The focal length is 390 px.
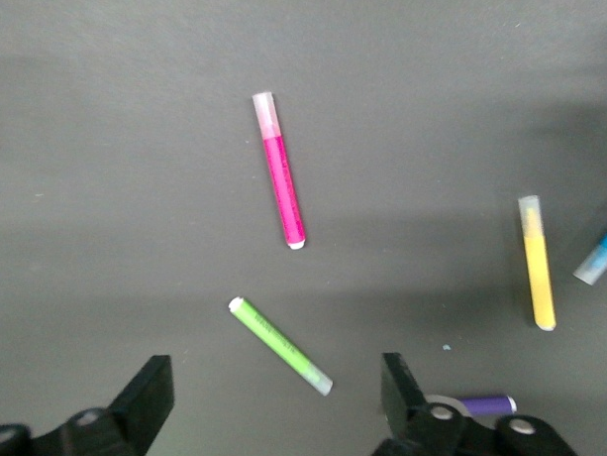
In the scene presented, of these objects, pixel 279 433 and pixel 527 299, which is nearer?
pixel 527 299

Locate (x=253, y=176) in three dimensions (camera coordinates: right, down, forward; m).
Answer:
(-0.043, -0.044, 0.332)

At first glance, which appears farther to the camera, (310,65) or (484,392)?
(484,392)

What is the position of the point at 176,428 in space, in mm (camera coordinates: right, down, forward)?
(-136, 216, 405)

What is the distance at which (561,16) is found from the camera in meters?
0.298

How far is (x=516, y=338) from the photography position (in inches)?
14.71

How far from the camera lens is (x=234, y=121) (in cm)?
32.0

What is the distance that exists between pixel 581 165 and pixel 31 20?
465 millimetres

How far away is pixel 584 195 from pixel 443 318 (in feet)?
0.540

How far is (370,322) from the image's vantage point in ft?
1.213

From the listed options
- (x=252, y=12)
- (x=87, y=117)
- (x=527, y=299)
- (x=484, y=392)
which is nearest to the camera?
(x=252, y=12)

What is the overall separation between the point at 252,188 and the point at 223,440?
27.8 centimetres

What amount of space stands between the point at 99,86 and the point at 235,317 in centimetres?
23.3

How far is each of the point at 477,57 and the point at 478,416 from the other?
34.8 centimetres

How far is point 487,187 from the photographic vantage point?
0.334 meters

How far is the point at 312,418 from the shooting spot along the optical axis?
1.313ft

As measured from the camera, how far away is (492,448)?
97 millimetres

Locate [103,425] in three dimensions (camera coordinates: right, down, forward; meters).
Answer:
(-0.055, 0.054, 0.102)

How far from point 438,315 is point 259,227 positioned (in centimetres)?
19.0

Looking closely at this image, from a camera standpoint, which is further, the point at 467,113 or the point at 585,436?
the point at 585,436

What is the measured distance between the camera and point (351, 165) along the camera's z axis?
0.329 meters

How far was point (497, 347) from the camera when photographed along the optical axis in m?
0.377

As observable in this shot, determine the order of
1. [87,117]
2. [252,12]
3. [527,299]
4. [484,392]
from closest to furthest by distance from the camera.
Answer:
[252,12] < [87,117] < [527,299] < [484,392]
